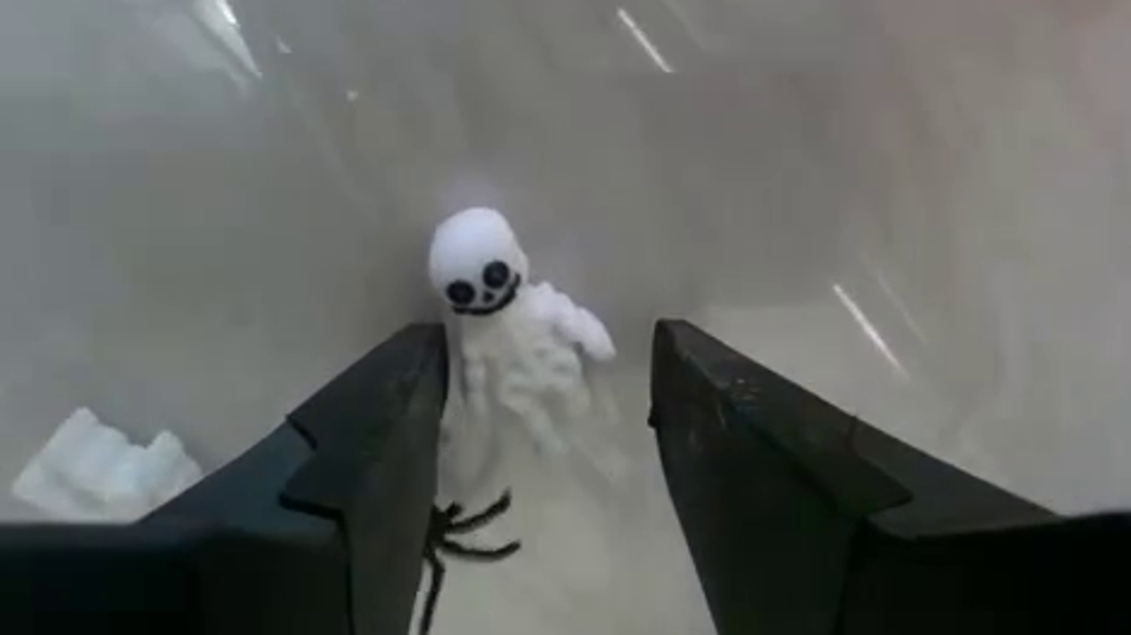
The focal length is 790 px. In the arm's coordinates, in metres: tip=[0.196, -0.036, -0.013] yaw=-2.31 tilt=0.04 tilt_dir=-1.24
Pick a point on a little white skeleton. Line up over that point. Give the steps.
Little white skeleton: at (528, 333)
Going straight down, the gripper lands at: (565, 365)
Gap right in the image ≈ -0.005 m
Gap up in the image ≈ 0.006 m
Image right, in the arm's axes = (cos(yaw), sin(yaw)) = (cos(-2.31), sin(-2.31)) = (-0.674, -0.739)
Image up, in the arm's axes = (-sin(yaw), cos(yaw)) = (0.739, -0.674)
Move = gap right × image right + gap up × image up = -0.005 × (-0.674, -0.739) + 0.006 × (0.739, -0.674) = (0.008, 0.000) m
Goal = tip + move = (0.196, -0.036) + (0.008, 0.000) = (0.204, -0.036) m
Distance to move = √(0.008² + 0.000²) = 0.008 m
Lined up already (within 0.02 m)? 0.008 < 0.02, so yes
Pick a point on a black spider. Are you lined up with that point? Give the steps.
Black spider: at (448, 525)
Going straight down, the gripper lands at: (565, 365)
Gap right in the image ≈ -0.017 m
Gap up in the image ≈ -0.026 m
Image right, in the arm's axes = (cos(yaw), sin(yaw)) = (cos(-2.31), sin(-2.31)) = (-0.674, -0.739)
Image up, in the arm's axes = (-sin(yaw), cos(yaw)) = (0.739, -0.674)
Move = gap right × image right + gap up × image up = -0.017 × (-0.674, -0.739) + (-0.026) × (0.739, -0.674) = (-0.008, 0.030) m
Goal = tip + move = (0.196, -0.036) + (-0.008, 0.030) = (0.188, -0.006) m
Distance to move = √((-0.008)² + 0.030²) = 0.031 m
Lined up (within 0.02 m)? 0.031 ≥ 0.02, so no
